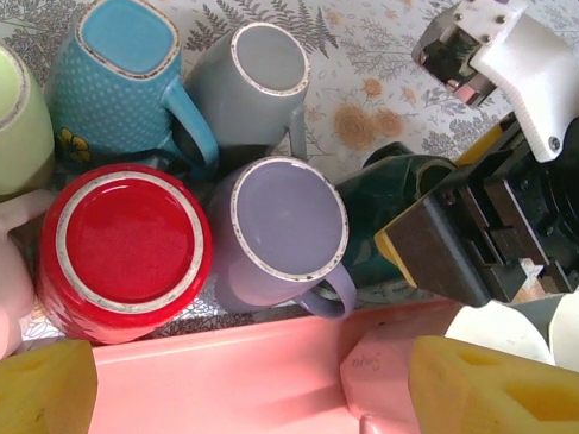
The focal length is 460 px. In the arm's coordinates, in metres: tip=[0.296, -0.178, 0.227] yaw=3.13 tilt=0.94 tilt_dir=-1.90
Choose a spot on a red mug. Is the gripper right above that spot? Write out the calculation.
Red mug: pixel (125, 241)
Going straight down, the gripper lands at: (111, 385)
Offset right in the picture ≈ -0.011 m, ignoring height (the point only appears right of the landing spot because of the viewpoint)
Offset up in the picture ≈ 0.061 m
Picture right, in the arm's axes = (cos(yaw), sin(yaw)) = (cos(3.13), sin(3.13)) = (-1.000, 0.012)
Picture up, in the arm's axes = (-sin(yaw), cos(yaw)) = (-0.012, -1.000)
Move = offset right * picture right + offset up * picture up = -0.011 * (-1.000, 0.012) + 0.061 * (-0.012, -1.000) = (0.010, -0.061) m
Goal = tip + move = (0.296, -0.178) + (0.010, -0.061) = (0.306, -0.239) m
Distance to move = sqrt(0.010^2 + (-0.061)^2) = 0.062 m
Lined up (within 0.02 m)? 0.062 >= 0.02, so no
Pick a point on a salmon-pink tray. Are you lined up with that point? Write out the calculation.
Salmon-pink tray: pixel (246, 400)
Going straight down, the gripper lands at: (111, 385)
Offset right in the picture ≈ 0.085 m
Offset up in the picture ≈ -0.009 m
Picture right, in the arm's axes = (cos(yaw), sin(yaw)) = (cos(3.13), sin(3.13)) = (-1.000, 0.012)
Picture up, in the arm's axes = (-sin(yaw), cos(yaw)) = (-0.012, -1.000)
Move = offset right * picture right + offset up * picture up = 0.085 * (-1.000, 0.012) + (-0.009) * (-0.012, -1.000) = (-0.085, 0.010) m
Goal = tip + move = (0.296, -0.178) + (-0.085, 0.010) = (0.211, -0.168) m
Distance to move = sqrt((-0.085)^2 + 0.010^2) = 0.086 m
Lined up (within 0.02 m)? 0.086 >= 0.02, so no
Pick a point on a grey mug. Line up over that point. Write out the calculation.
Grey mug: pixel (246, 85)
Going straight down, the gripper lands at: (111, 385)
Offset right in the picture ≈ 0.044 m
Offset up in the picture ≈ 0.153 m
Picture right, in the arm's axes = (cos(yaw), sin(yaw)) = (cos(3.13), sin(3.13)) = (-1.000, 0.012)
Picture up, in the arm's axes = (-sin(yaw), cos(yaw)) = (-0.012, -1.000)
Move = offset right * picture right + offset up * picture up = 0.044 * (-1.000, 0.012) + 0.153 * (-0.012, -1.000) = (-0.046, -0.152) m
Goal = tip + move = (0.296, -0.178) + (-0.046, -0.152) = (0.250, -0.330) m
Distance to move = sqrt((-0.046)^2 + (-0.152)^2) = 0.159 m
Already lined up (within 0.02 m)? 0.159 >= 0.02, so no
